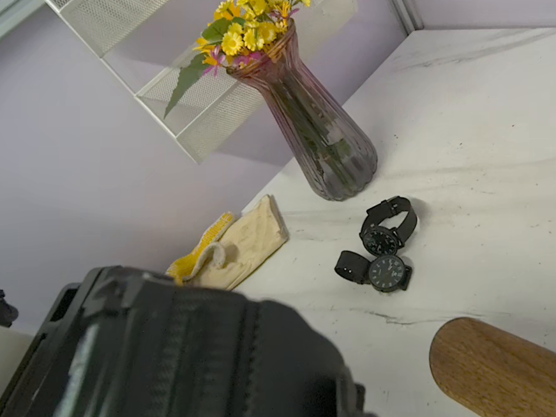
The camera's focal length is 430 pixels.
Am I right that the black watch near [385, 241] is wider than 5 cm? True or false?
true

Estimate how far from the lens the black watch near [385, 241] is. Give it in cm. Round it.
47 cm

